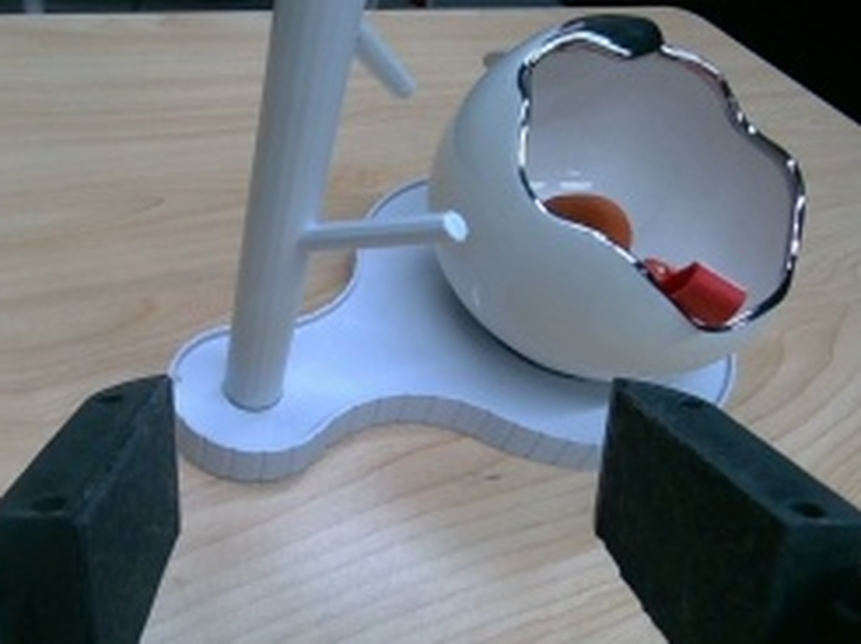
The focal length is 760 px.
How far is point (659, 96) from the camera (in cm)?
29.9
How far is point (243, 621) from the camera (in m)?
0.22
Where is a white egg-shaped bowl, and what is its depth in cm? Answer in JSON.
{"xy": [600, 113], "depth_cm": 30.6}
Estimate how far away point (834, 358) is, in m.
0.36
